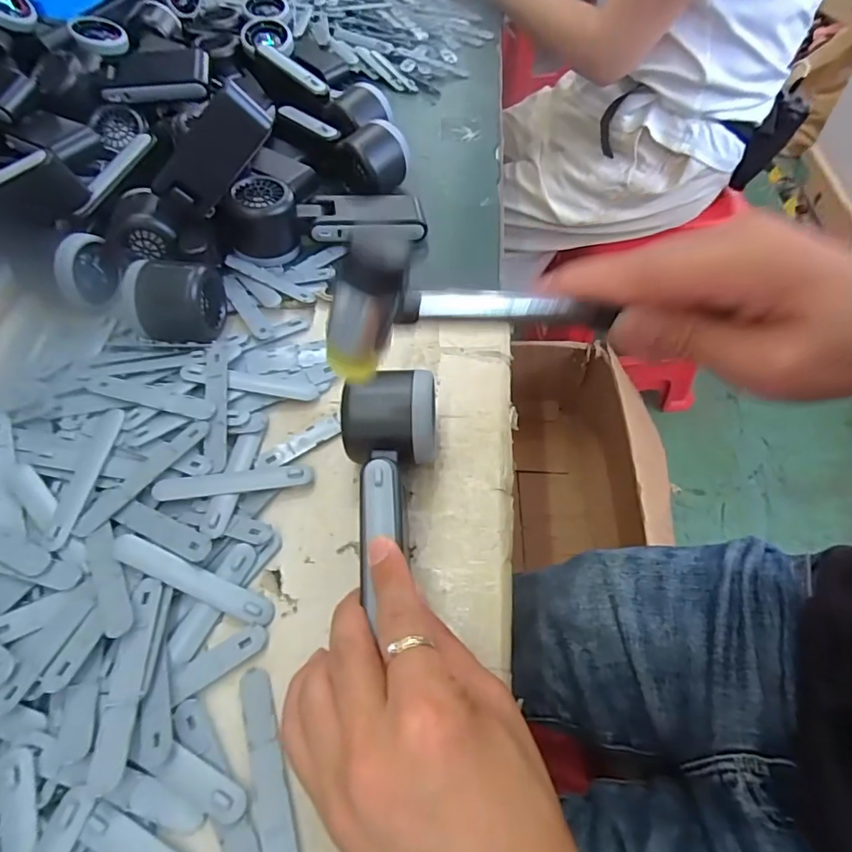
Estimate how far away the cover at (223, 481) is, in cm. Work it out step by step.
Edges: (151, 492), (313, 473)
Real span: about 10.2 cm
Span in pixels = sqrt((313 - 151)^2 + (492 - 473)^2) = 163 px
Focal length: about 500 px
Distance from the camera = focal length * real span / span in pixels = 500 * 10.2 / 163 = 31.3 cm
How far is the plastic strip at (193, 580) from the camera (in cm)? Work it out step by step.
Edges: (114, 543), (272, 619)
Real span: about 9.8 cm
Span in pixels = sqrt((272 - 114)^2 + (619 - 543)^2) = 175 px
Distance from the camera = focal length * real span / span in pixels = 500 * 9.8 / 175 = 28.0 cm
